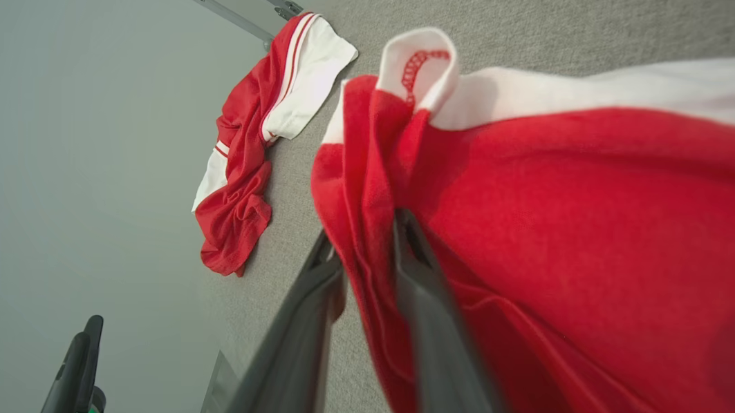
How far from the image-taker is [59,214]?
2.387ft

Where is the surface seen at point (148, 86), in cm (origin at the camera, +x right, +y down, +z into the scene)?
(-52.6, -28.7, 78.2)

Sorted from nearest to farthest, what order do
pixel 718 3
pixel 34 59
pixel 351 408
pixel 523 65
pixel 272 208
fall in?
pixel 718 3
pixel 523 65
pixel 351 408
pixel 272 208
pixel 34 59

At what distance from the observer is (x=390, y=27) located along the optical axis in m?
0.240

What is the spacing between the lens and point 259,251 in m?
0.309

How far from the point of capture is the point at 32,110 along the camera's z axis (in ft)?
2.162

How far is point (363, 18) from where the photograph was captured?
271 millimetres

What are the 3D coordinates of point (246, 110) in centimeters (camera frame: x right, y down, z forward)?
(-12.9, -10.2, 35.5)

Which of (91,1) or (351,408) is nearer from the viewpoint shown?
(351,408)

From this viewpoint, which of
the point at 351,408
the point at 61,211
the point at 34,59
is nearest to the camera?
the point at 351,408

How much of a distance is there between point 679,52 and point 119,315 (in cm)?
108.9

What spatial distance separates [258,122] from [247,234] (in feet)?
0.374

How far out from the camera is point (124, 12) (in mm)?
721

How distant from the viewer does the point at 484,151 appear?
12.8 centimetres

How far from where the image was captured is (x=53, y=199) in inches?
28.12

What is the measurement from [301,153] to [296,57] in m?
0.101

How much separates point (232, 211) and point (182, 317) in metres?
0.756

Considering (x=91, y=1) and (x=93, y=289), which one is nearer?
(x=91, y=1)

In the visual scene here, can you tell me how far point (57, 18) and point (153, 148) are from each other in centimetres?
32.2

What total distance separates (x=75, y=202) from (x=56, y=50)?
1.083 feet

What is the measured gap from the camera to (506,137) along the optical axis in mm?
124

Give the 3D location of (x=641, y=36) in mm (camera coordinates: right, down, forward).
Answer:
(102, -64, 124)

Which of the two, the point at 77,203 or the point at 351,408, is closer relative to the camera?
the point at 351,408
